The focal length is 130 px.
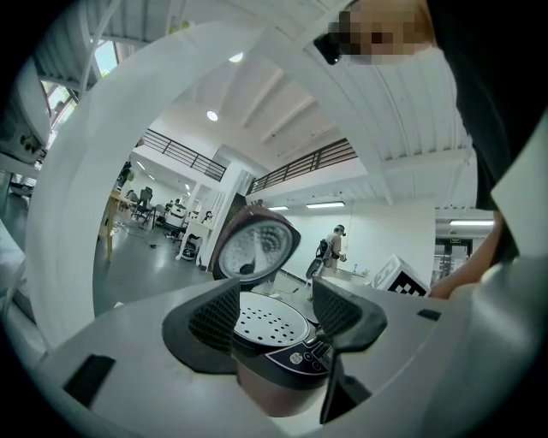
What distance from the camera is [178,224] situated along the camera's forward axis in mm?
4016

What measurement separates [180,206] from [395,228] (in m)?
6.478

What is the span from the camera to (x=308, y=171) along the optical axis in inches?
128.91

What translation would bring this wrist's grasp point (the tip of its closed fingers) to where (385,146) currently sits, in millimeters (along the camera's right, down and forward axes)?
(1578, -1086, 1297)

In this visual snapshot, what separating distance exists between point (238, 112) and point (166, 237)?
20.235ft

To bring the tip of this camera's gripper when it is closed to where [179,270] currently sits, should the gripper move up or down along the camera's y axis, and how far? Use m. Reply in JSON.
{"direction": "down", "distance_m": 0.754}

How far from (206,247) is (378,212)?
146.02 inches

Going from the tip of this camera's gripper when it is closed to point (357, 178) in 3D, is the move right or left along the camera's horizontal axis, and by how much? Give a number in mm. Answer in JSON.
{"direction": "right", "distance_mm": 1431}

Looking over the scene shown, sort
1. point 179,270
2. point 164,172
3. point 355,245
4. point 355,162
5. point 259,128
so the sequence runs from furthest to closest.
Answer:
point 259,128, point 164,172, point 355,245, point 355,162, point 179,270

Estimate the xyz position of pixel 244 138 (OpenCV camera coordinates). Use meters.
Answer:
(-1.776, -4.317, 6.266)

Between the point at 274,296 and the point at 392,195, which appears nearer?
the point at 274,296

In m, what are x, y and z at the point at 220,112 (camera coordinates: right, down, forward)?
(-2.872, -5.332, 5.160)

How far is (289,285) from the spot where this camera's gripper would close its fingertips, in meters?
3.207

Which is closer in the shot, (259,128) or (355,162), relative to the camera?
(355,162)

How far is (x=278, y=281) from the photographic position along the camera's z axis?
2.984 m

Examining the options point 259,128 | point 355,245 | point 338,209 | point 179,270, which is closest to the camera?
point 179,270

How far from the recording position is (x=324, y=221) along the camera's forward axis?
12.223 ft

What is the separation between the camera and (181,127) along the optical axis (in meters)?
4.439

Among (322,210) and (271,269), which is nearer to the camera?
(271,269)

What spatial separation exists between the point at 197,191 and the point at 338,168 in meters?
5.481

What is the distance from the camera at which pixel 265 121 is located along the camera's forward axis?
547.4 cm

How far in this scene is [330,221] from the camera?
11.777ft

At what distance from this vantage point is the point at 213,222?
2.353 m

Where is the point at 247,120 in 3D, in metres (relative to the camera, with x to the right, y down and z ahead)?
(-1.505, -4.875, 5.476)

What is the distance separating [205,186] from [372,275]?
684.4cm

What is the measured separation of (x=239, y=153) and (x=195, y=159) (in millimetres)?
2288

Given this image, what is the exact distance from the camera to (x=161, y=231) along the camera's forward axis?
3.216 m
